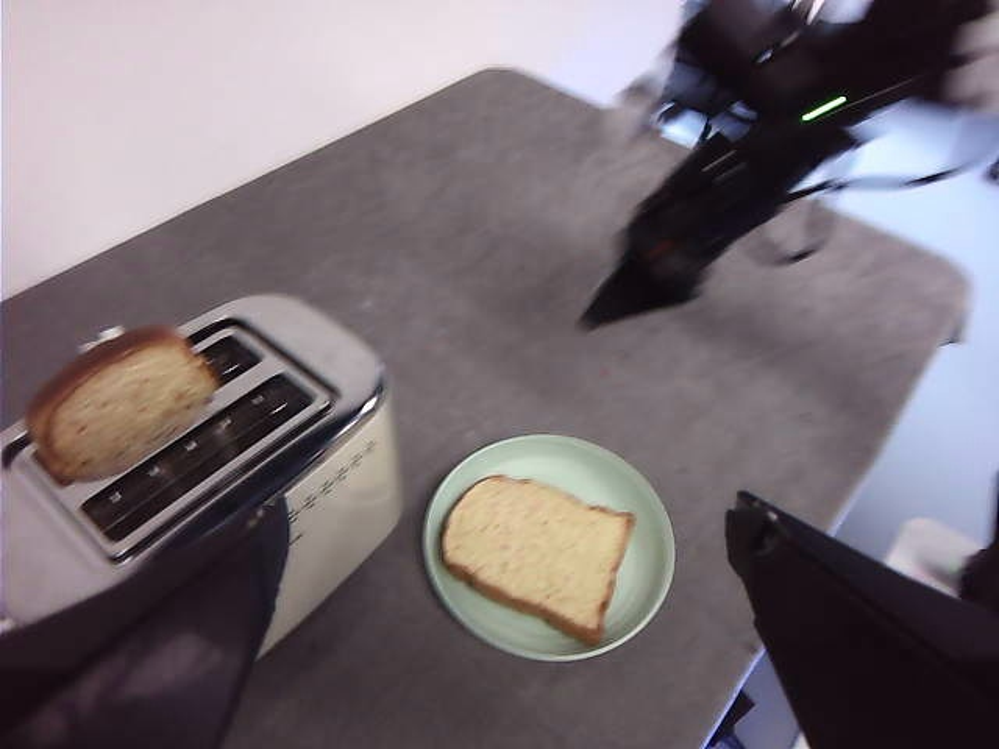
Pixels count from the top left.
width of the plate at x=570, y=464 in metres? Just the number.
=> 0.198
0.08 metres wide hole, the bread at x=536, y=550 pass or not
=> no
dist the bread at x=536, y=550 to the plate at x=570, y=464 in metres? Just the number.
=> 0.101
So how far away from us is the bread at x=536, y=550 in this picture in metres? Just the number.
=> 0.556
